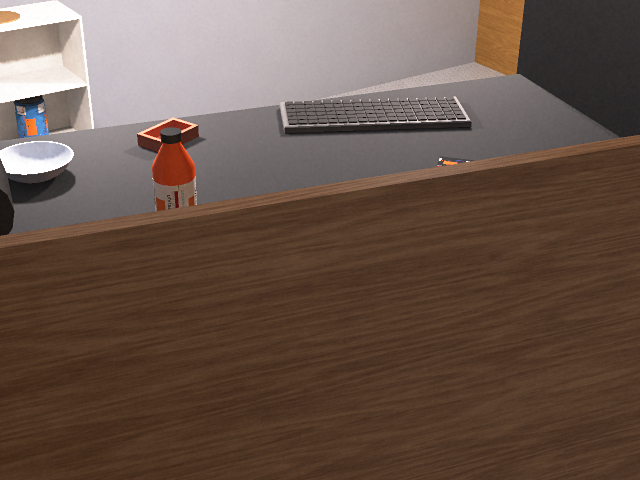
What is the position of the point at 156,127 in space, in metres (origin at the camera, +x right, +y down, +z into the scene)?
(-0.301, -0.207, 1.800)

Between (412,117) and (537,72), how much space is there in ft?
1.202

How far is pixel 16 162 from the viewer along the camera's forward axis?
5.540 feet

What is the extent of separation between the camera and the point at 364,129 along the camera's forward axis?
72.71 inches

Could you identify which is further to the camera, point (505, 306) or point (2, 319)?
point (505, 306)

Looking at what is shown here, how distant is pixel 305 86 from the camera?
4359mm

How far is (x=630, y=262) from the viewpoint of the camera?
1010 millimetres

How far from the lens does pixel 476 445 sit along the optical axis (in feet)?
3.472

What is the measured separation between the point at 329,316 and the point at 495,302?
7.02 inches

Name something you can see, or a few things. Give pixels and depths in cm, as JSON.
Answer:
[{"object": "tray", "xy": [153, 137], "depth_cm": 175.8}, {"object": "bowl", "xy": [35, 161], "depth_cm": 170.2}]

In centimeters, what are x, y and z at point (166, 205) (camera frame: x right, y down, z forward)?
(-22.3, -5.0, 141.9)

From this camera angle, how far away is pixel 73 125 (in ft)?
8.985

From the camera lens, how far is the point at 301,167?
170.7 cm

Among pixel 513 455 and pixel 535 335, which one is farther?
pixel 513 455

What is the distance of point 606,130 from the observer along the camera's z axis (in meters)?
1.862

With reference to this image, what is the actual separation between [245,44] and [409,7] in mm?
874

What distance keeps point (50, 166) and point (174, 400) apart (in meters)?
0.916

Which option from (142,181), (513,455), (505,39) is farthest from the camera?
(505,39)
